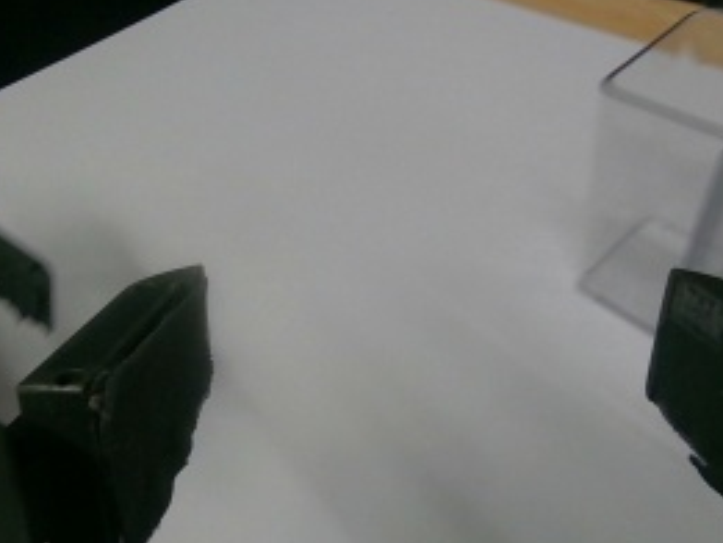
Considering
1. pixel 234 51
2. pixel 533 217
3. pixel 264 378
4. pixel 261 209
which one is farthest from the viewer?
pixel 234 51

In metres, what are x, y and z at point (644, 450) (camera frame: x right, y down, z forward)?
(0.101, 0.064, 0.212)

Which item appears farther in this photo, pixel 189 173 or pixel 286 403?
pixel 189 173

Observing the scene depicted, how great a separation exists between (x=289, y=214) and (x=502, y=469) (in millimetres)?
176

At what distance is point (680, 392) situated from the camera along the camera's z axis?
8.8 cm

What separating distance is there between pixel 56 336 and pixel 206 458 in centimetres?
11.2

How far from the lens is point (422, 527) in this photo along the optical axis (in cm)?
20.8

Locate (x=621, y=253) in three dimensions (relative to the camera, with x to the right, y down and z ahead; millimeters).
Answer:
(100, -7, 228)

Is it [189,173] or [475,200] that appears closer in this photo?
[475,200]

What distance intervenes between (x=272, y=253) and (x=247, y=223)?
0.099 ft

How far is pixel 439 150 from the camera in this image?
13.42 inches

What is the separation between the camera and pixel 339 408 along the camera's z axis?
24.5cm

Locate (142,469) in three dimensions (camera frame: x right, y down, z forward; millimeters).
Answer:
(-26, 24, 72)

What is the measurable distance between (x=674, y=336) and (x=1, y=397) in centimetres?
28.7

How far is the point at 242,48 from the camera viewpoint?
1.510 feet

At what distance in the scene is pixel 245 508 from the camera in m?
0.224

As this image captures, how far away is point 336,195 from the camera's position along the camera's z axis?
331mm

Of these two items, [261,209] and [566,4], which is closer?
[261,209]

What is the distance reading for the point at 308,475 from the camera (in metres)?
0.228

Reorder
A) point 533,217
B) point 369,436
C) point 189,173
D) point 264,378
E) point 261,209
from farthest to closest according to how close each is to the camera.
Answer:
point 189,173, point 261,209, point 533,217, point 264,378, point 369,436

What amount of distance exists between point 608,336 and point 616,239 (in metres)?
0.043

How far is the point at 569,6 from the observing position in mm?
460

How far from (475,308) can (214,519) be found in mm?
136
